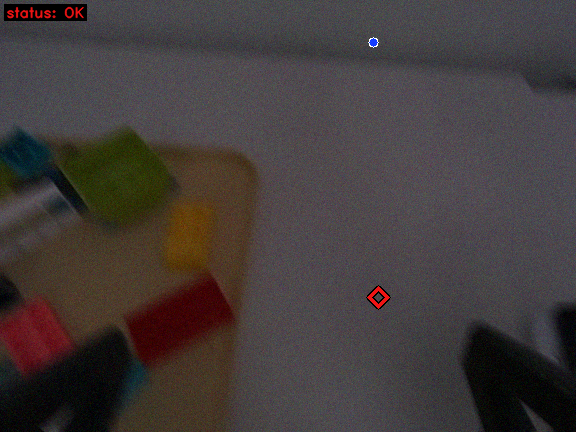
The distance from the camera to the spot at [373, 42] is 44.4 centimeters.
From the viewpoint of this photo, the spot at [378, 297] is 27.7 centimeters away.
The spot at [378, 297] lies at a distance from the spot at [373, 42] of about 33.3 centimeters.
